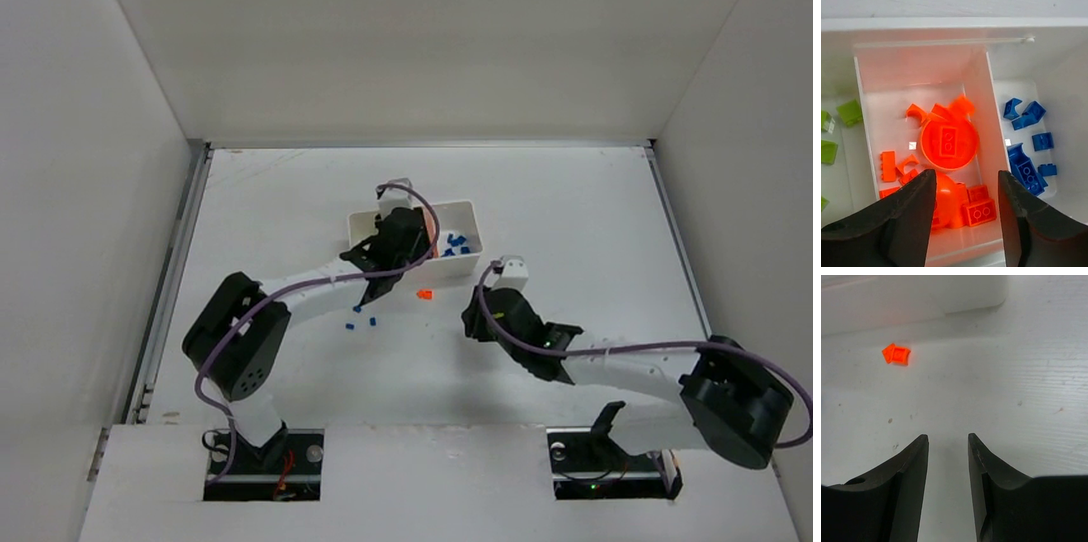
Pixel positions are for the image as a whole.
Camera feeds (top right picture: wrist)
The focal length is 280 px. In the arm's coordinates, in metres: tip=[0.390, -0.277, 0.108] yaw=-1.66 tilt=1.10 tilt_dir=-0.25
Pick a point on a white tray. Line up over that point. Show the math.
White tray: pixel (1086, 77)
Spot straight below the gripper: (945, 182)
Gap right in the picture ≈ 0.103 m
Gap up in the picture ≈ 0.082 m
Picture right, in the arm's axes = (cos(yaw), sin(yaw)) = (cos(-1.66), sin(-1.66)) = (-0.089, -0.996)
Picture up, in the arm's axes = (-sin(yaw), cos(yaw)) = (0.996, -0.089)
Move = gap right × picture right + gap up × picture up = 0.103 × (-0.089, -0.996) + 0.082 × (0.996, -0.089) = (0.073, -0.110) m
Target = tip + move = (0.390, -0.277) + (0.073, -0.110) = (0.463, -0.387) m
Length of the move = √(0.073² + (-0.110)²) = 0.132 m
Lined up already (within 0.02 m)? 0.132 ≥ 0.02, so no
